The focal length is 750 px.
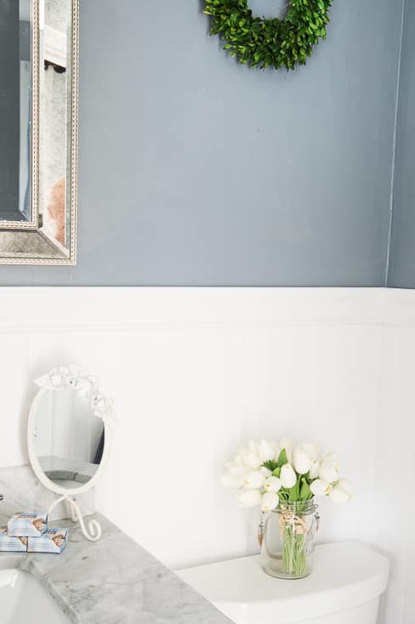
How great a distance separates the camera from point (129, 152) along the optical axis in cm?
146

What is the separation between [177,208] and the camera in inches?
60.1

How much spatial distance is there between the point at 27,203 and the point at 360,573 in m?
1.02

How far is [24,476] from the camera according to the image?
1349mm

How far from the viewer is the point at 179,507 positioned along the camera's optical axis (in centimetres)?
156

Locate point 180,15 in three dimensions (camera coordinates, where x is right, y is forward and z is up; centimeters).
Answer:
(-5, 150, 58)

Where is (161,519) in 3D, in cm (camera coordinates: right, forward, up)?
(-10, 154, -43)

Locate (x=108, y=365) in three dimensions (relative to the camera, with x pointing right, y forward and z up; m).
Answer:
(-0.19, 1.45, -0.10)

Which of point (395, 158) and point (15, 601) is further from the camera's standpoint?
point (395, 158)

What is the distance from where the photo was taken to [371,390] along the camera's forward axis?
6.00ft

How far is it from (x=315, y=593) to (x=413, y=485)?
40 cm

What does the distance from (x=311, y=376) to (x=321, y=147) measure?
0.52 m

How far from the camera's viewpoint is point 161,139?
1.50 meters

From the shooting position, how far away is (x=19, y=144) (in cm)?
132

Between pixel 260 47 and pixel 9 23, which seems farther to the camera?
pixel 260 47

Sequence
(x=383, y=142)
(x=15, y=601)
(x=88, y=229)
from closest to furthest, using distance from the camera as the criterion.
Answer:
(x=15, y=601), (x=88, y=229), (x=383, y=142)

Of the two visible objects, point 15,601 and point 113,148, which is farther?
point 113,148

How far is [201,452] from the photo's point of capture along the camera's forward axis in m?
1.58

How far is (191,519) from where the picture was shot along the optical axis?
5.18 feet

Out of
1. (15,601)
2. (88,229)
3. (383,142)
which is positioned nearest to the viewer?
(15,601)

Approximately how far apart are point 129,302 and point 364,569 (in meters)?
0.78

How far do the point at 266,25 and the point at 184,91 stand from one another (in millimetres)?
223

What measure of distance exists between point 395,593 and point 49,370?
99 centimetres
